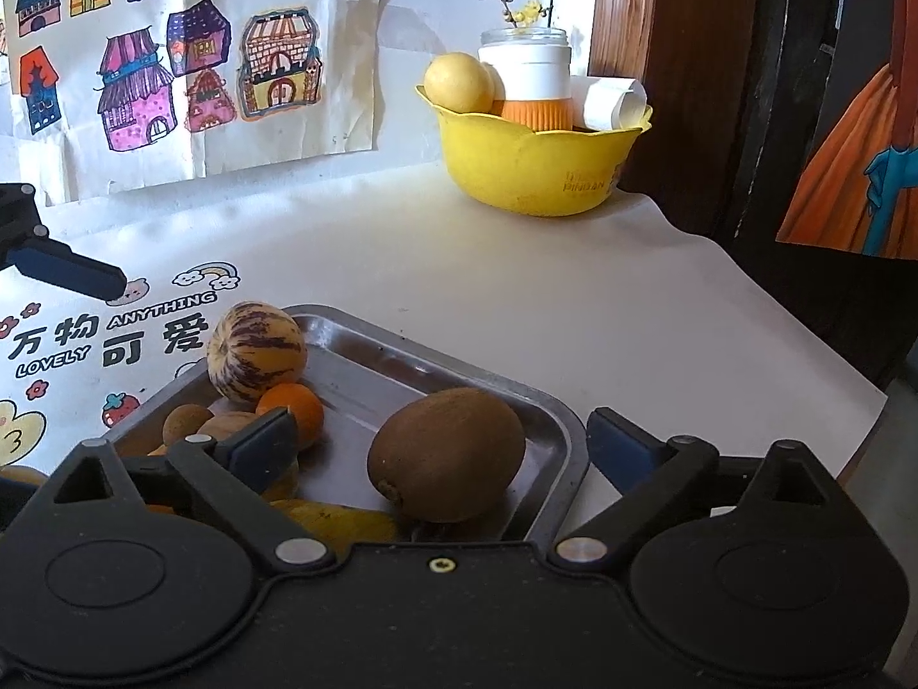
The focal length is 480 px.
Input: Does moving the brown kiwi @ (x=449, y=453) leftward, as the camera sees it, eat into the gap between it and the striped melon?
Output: yes
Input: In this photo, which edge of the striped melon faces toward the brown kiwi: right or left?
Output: right
